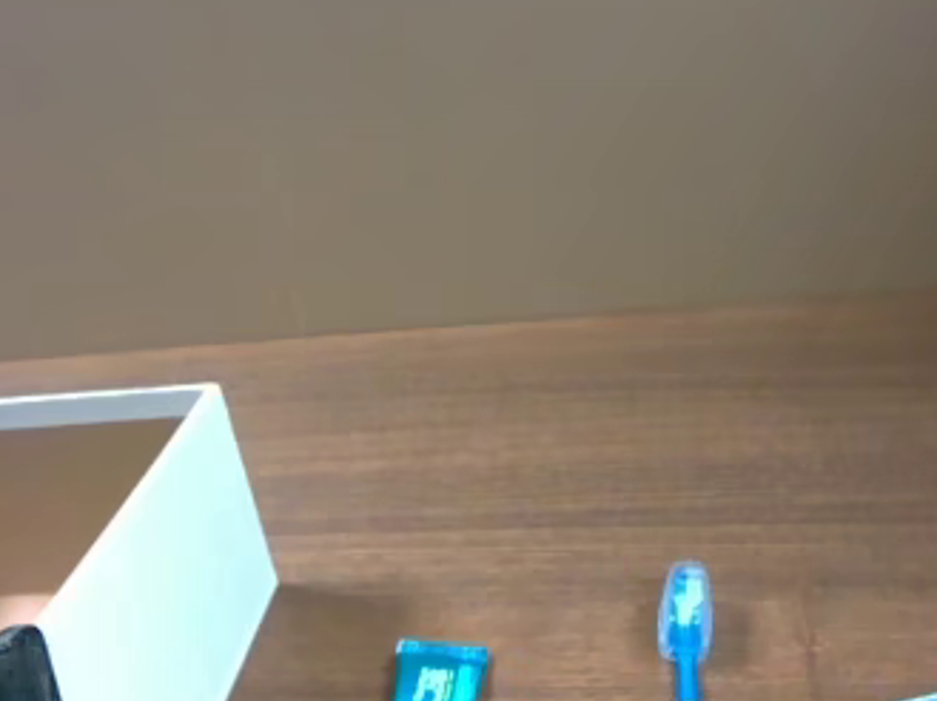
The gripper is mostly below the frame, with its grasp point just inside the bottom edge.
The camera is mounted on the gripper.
teleop check: sideways distance from claw to the blue toothbrush near (687, 582), in millimetres? Leave out the unit. Positive means right.
60
Would moving the gripper 300 mm in its pointing direction leave it still before the toothpaste tube near (440, 668)? Return a boolean.
false
Report the depth value at the blue toothbrush near (687, 582). Use millimetres. Leave out the unit.
344
Could you tell me how far to the left or right the toothpaste tube near (440, 668) is from the fingers, in millimetres? Leave out the unit. Count right as positive.
-32
